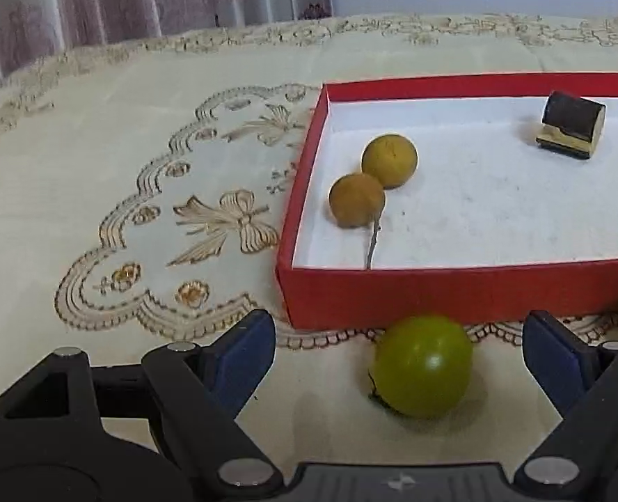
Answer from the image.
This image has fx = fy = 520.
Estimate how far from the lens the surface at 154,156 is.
About 36.2 cm.
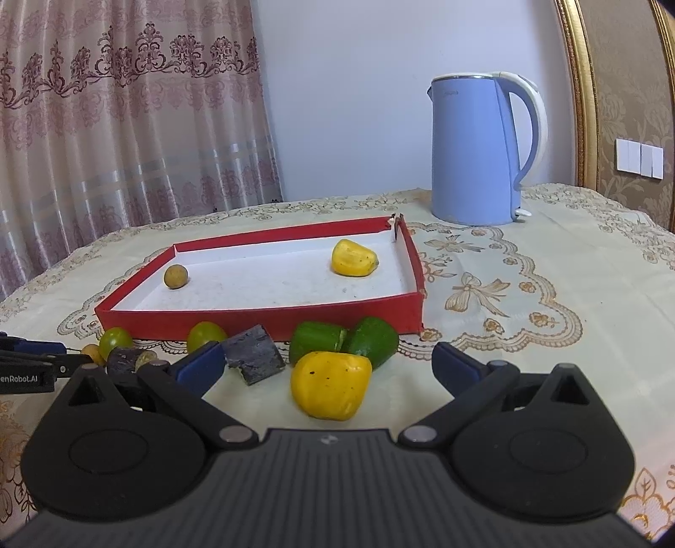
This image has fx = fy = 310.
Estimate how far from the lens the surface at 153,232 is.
About 65.4 cm.
